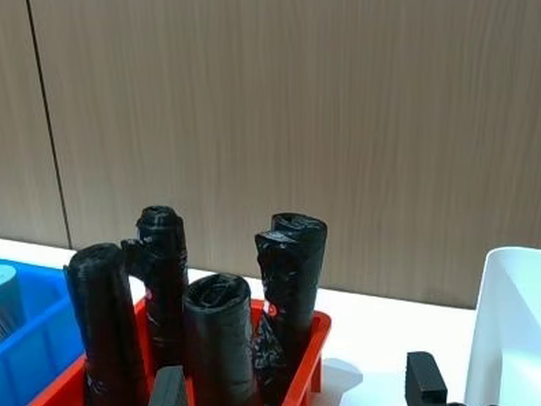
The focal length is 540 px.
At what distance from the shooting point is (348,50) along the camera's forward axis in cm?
54.7

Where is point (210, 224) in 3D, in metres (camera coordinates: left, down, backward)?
(0.075, 0.027, -0.681)

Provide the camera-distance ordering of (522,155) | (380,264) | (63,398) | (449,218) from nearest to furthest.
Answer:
1. (63,398)
2. (522,155)
3. (449,218)
4. (380,264)

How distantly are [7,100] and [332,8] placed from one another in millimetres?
450

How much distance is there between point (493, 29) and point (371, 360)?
33.4 cm

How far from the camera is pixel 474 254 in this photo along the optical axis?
577 mm

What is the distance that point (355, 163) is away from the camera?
58.7 cm

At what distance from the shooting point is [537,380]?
1.576ft

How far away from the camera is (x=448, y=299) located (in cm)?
60.6

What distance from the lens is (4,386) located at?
0.447 m

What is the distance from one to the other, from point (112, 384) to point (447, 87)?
0.401 meters

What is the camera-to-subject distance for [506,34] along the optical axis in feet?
1.610

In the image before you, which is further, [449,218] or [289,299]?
[449,218]

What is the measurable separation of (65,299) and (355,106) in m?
0.347

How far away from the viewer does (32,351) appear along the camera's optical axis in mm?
473

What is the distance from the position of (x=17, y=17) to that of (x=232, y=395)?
0.559 m

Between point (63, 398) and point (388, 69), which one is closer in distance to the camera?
point (63, 398)

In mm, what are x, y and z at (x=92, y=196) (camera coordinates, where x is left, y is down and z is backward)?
(238, -8, -728)

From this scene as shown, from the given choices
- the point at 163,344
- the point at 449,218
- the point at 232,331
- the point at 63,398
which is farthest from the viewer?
the point at 449,218

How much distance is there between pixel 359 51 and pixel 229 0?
15.0 cm

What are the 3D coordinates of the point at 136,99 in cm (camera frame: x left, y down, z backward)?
(16.1, -12.5, -65.4)

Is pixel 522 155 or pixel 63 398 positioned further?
pixel 522 155

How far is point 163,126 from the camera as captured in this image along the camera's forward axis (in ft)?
2.143
